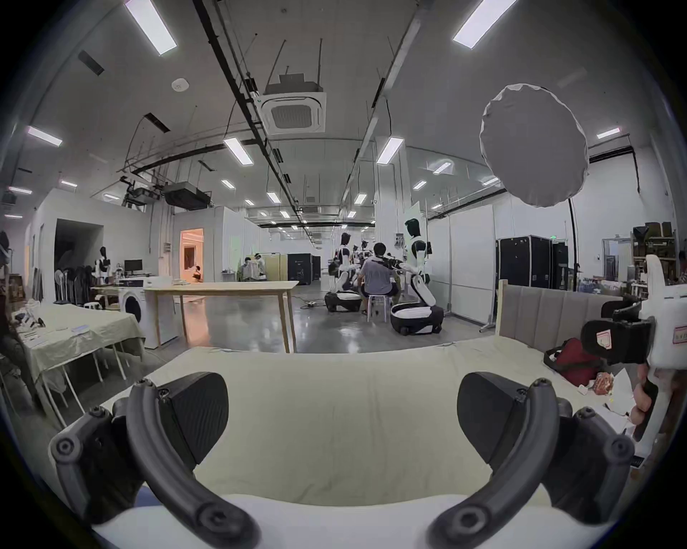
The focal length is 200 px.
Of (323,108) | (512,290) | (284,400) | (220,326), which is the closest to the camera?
(284,400)

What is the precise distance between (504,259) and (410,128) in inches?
180.60

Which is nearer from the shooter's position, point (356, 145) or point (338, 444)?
point (338, 444)

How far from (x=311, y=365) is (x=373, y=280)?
90.54 inches

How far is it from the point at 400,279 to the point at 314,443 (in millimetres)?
3187

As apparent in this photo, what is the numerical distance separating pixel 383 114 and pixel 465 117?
2.360m

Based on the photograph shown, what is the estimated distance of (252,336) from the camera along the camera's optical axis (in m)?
2.618

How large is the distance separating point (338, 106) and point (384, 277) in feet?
15.155

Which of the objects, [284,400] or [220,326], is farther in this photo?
[220,326]

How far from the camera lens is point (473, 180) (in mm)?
7318

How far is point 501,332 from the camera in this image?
1.067 m

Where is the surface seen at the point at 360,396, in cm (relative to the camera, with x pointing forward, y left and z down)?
(66.5, -6.3, 44.9)

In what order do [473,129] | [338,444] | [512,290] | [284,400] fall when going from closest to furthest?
[338,444]
[284,400]
[512,290]
[473,129]

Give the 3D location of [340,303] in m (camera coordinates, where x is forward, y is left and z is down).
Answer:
(3.797, 0.064, 0.529)

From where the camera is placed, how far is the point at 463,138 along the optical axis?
16.056 ft

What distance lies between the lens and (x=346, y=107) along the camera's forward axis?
164.23 inches

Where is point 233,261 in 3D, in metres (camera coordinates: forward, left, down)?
(6.845, 4.083, -0.525)

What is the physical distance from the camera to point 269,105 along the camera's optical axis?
83.25 inches

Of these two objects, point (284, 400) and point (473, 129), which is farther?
point (473, 129)

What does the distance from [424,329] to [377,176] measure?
510.4 centimetres

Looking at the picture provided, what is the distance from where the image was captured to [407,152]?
6308 millimetres

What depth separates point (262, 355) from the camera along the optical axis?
996 mm

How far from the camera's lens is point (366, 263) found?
3118 mm
